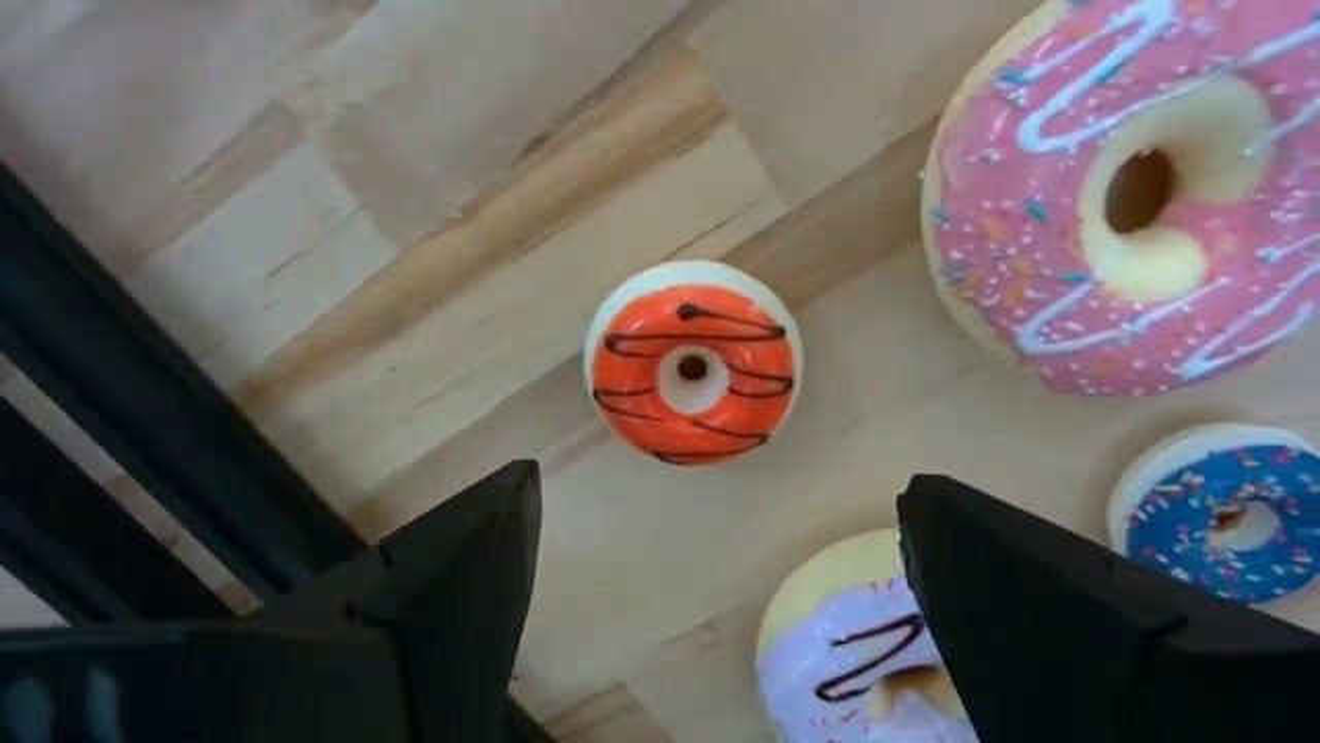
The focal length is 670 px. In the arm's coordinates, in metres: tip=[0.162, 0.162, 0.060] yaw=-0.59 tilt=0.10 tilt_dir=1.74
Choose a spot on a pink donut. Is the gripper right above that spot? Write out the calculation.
Pink donut: at (1125, 197)
Spot straight below the gripper: (724, 411)
Gap right in the image ≈ 0.083 m
Gap up in the image ≈ 0.047 m
Image right, in the arm's axes = (cos(yaw), sin(yaw)) = (cos(-0.59), sin(-0.59)) = (0.831, -0.556)
Image up, in the arm's axes = (-sin(yaw), cos(yaw)) = (0.556, 0.831)
Move = gap right × image right + gap up × image up = 0.083 × (0.831, -0.556) + 0.047 × (0.556, 0.831) = (0.095, -0.007) m
Goal = tip + move = (0.162, 0.162) + (0.095, -0.007) = (0.257, 0.155) m
Distance to move = √(0.095² + (-0.007)²) = 0.095 m
Lined up (within 0.02 m)? 0.095 ≥ 0.02, so no
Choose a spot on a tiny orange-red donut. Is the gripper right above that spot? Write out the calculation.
Tiny orange-red donut: at (691, 372)
Spot straight below the gripper: (724, 411)
Gap right in the image ≈ -0.008 m
Gap up in the image ≈ 0.008 m
Image right, in the arm's axes = (cos(yaw), sin(yaw)) = (cos(-0.59), sin(-0.59)) = (0.831, -0.556)
Image up, in the arm's axes = (-sin(yaw), cos(yaw)) = (0.556, 0.831)
Move = gap right × image right + gap up × image up = -0.008 × (0.831, -0.556) + 0.008 × (0.556, 0.831) = (-0.002, 0.011) m
Goal = tip + move = (0.162, 0.162) + (-0.002, 0.011) = (0.160, 0.173) m
Distance to move = √((-0.002)² + 0.011²) = 0.011 m
Lined up (within 0.02 m)? 0.011 < 0.02, so yes
